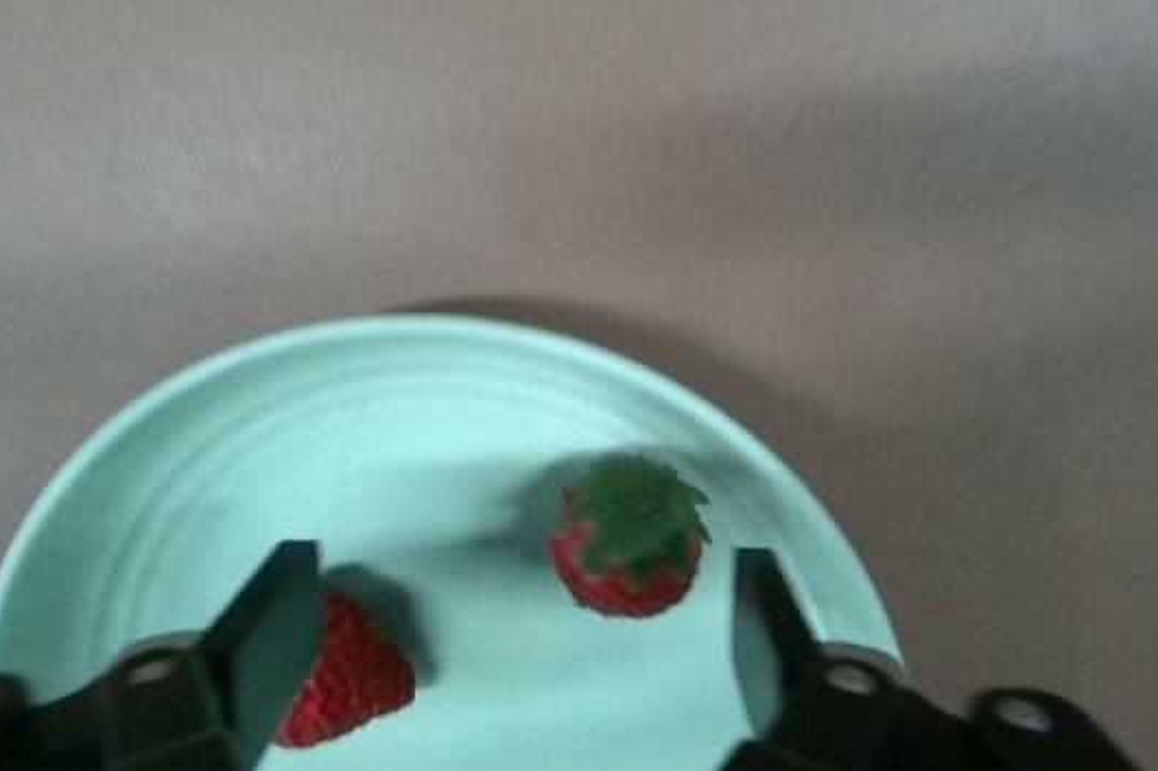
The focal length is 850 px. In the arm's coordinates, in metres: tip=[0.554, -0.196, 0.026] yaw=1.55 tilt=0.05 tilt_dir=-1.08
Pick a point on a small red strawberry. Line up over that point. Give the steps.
Small red strawberry: at (628, 540)
Spot straight below the gripper: (538, 552)
Offset right in the picture ≈ 0.020 m
Offset up in the picture ≈ 0.012 m
Picture right, in the arm's axes = (cos(yaw), sin(yaw)) = (cos(1.55), sin(1.55)) = (0.021, 1.000)
Picture up, in the arm's axes = (-sin(yaw), cos(yaw)) = (-1.000, 0.021)
Move = offset right × picture right + offset up × picture up = 0.020 × (0.021, 1.000) + 0.012 × (-1.000, 0.021) = (-0.012, 0.020) m
New position = tip + move = (0.554, -0.196) + (-0.012, 0.020) = (0.542, -0.176) m
Length of the move = √((-0.012)² + 0.020²) = 0.023 m
Lined up to begin with (within 0.02 m)? 0.023 ≥ 0.02, so no
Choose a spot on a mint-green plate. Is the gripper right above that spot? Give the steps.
Mint-green plate: at (414, 442)
Spot straight below the gripper: (538, 552)
Offset right in the picture ≈ -0.028 m
Offset up in the picture ≈ 0.025 m
Picture right, in the arm's axes = (cos(yaw), sin(yaw)) = (cos(1.55), sin(1.55)) = (0.021, 1.000)
Picture up, in the arm's axes = (-sin(yaw), cos(yaw)) = (-1.000, 0.021)
Move = offset right × picture right + offset up × picture up = -0.028 × (0.021, 1.000) + 0.025 × (-1.000, 0.021) = (-0.026, -0.027) m
New position = tip + move = (0.554, -0.196) + (-0.026, -0.027) = (0.528, -0.223) m
Length of the move = √((-0.026)² + (-0.027)²) = 0.037 m
Lined up (within 0.02 m)? 0.037 ≥ 0.02, so no
